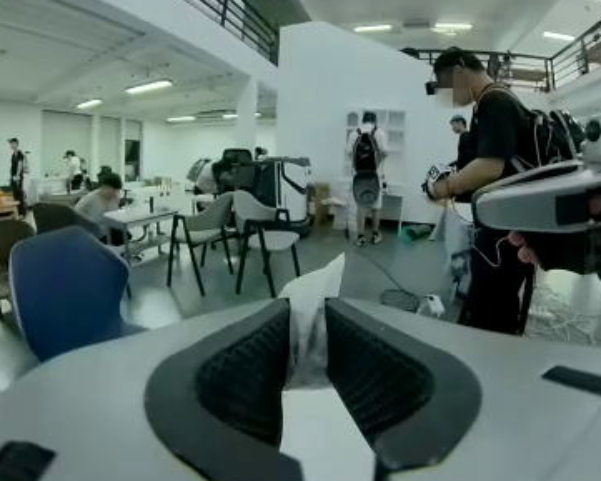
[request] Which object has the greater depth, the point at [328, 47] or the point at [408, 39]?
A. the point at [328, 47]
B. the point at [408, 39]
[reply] B
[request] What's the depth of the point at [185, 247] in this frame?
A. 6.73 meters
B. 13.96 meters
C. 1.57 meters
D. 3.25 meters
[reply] D
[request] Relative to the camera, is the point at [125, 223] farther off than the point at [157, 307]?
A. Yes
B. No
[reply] A
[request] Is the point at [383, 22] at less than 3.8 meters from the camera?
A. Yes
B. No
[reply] B
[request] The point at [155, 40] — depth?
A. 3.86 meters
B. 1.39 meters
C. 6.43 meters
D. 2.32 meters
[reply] D
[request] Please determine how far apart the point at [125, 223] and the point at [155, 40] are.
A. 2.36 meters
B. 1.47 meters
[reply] A
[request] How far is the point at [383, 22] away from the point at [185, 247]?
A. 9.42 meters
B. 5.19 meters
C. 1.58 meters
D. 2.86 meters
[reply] A
